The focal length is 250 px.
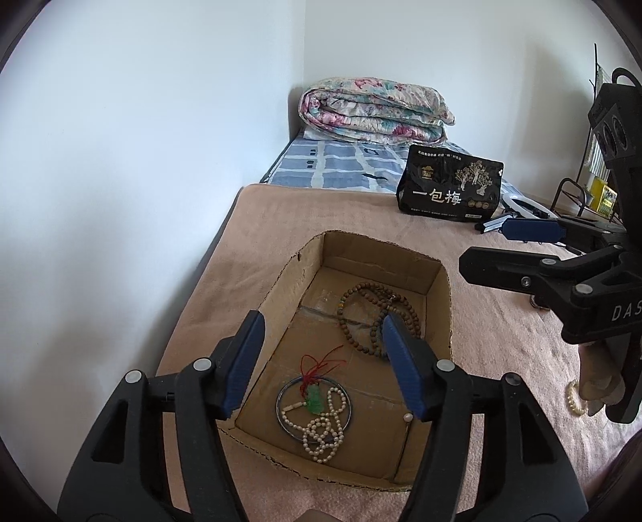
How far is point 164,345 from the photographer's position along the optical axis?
0.844ft

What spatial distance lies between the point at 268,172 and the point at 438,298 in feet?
2.11

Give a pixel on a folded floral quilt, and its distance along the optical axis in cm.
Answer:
(372,108), 96.8 cm

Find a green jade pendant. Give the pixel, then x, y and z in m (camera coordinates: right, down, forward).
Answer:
(315, 399), at (-0.006, 0.137, 0.202)

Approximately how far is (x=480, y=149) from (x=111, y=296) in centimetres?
205.6

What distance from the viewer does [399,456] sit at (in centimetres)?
15.6

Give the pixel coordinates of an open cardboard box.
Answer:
(441, 281)

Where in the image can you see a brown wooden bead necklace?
[372,317]

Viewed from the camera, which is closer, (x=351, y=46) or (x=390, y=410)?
(x=390, y=410)

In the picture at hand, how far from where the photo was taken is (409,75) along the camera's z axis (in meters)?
1.20

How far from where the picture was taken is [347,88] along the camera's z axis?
0.89 meters

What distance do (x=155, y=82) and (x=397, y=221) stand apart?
47.0 centimetres

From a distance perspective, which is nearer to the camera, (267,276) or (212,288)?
(212,288)

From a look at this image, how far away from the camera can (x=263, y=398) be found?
200 millimetres

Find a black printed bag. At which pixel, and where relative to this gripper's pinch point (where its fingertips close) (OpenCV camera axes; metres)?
[449,188], offset (0.267, -0.168, 0.327)

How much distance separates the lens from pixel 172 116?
0.24 metres

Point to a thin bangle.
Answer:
[278,401]

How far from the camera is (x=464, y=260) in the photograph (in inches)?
4.39

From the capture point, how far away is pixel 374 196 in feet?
1.80

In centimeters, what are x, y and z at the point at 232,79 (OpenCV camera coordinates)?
(-17.8, -34.5, 38.2)

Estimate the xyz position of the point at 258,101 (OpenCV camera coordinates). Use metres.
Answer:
(-0.169, -0.402, 0.559)

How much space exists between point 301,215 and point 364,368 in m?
0.32

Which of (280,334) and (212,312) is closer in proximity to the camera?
(280,334)
